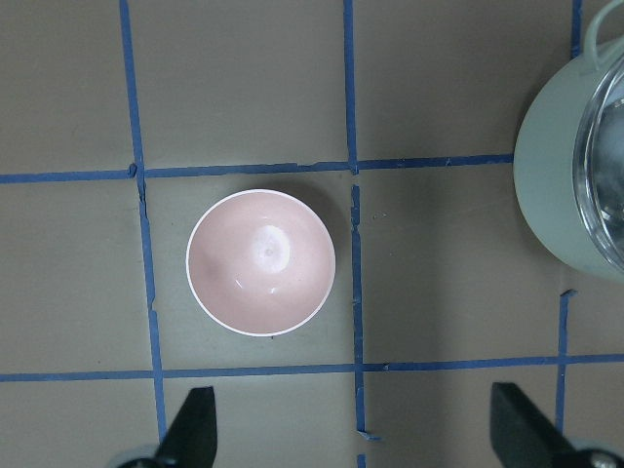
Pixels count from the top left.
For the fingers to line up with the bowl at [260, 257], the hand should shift 76 mm left.
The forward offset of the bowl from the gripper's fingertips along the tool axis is 354 mm.
